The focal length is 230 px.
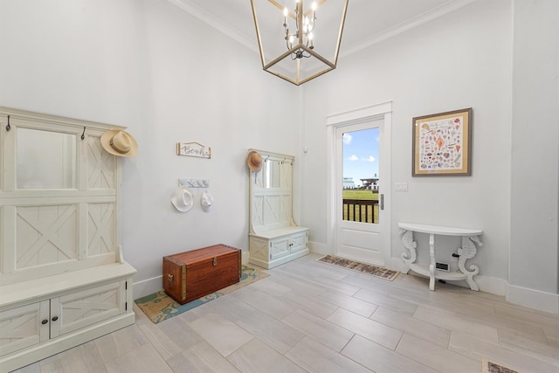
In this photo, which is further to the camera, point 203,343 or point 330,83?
point 330,83

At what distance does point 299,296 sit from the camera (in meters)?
2.62

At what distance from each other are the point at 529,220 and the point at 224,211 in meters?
3.60

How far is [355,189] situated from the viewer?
4.00 metres

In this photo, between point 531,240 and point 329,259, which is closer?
point 531,240

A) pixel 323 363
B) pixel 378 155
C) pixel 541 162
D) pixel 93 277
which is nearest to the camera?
pixel 323 363

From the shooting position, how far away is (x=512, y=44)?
2514mm

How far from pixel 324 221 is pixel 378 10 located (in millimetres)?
3299

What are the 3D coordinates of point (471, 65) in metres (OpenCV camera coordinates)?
(2.39, -1.50, 2.83)

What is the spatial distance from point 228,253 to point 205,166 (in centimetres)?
123

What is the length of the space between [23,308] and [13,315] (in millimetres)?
52

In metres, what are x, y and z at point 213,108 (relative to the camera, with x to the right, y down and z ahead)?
(-0.95, -1.11, 3.25)

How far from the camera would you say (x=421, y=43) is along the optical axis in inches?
126

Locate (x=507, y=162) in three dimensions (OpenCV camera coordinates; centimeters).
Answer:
(261, -27, 261)

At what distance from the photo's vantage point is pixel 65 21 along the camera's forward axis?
211 centimetres

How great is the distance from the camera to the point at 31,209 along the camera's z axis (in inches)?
74.9

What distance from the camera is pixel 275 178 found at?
4191mm

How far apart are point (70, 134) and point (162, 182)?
3.03ft

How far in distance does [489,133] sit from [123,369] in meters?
4.22

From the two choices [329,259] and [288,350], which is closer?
[288,350]

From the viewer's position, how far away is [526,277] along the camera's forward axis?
2398 mm

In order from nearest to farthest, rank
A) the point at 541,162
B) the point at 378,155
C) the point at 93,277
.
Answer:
the point at 93,277 → the point at 541,162 → the point at 378,155

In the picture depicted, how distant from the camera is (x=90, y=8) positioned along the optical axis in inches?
88.2
